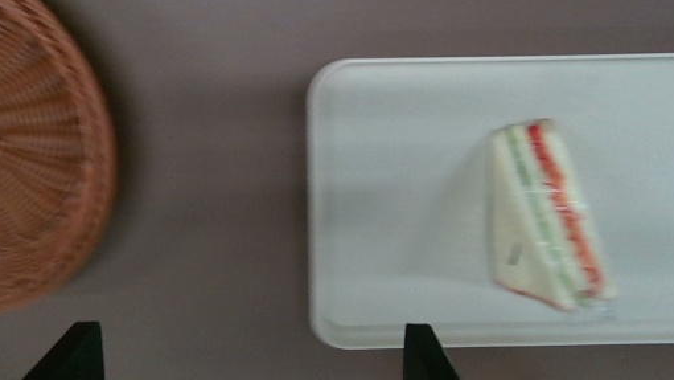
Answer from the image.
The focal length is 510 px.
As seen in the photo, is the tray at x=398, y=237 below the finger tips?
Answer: no
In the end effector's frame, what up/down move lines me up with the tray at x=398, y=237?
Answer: down 5.9cm
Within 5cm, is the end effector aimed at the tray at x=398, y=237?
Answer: no
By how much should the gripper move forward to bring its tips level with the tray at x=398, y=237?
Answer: 28.1cm
